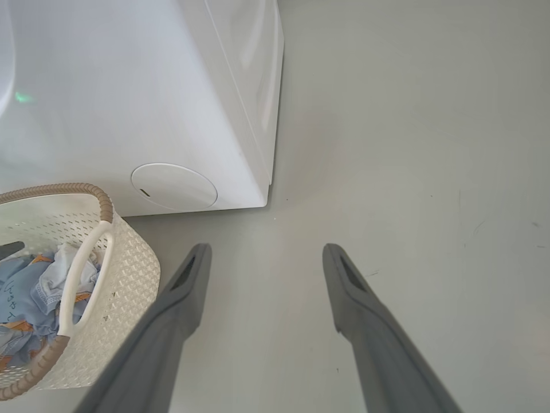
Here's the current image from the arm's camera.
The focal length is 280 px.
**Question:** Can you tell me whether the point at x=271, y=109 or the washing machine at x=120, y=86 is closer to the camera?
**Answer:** The washing machine at x=120, y=86.

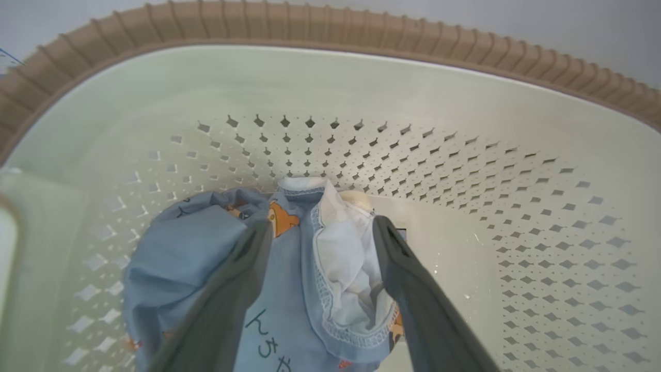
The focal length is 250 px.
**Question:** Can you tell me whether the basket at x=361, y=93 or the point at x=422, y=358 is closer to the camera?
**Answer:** The point at x=422, y=358.

